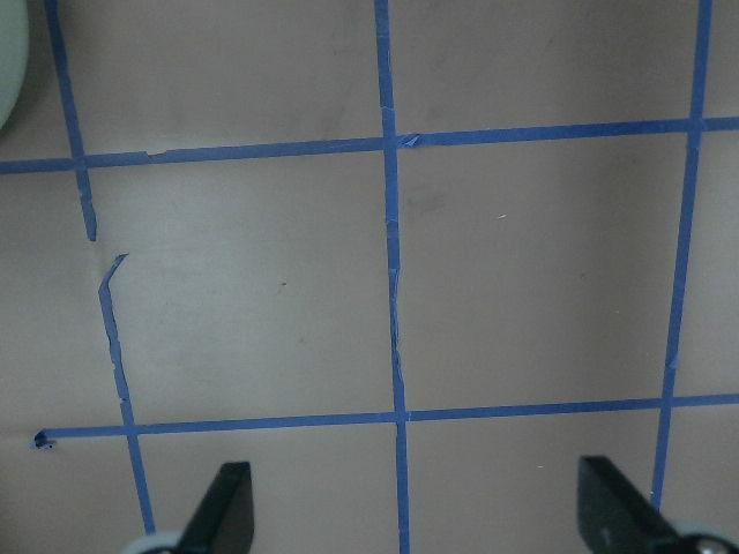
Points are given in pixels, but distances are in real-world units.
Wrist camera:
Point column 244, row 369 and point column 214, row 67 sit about 24.7 cm from each other.
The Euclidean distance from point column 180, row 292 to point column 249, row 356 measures 7.9 cm.
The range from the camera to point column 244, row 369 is 46.8 cm.
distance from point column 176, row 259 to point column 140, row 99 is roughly 12.6 cm
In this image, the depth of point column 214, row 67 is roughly 40.1 cm.
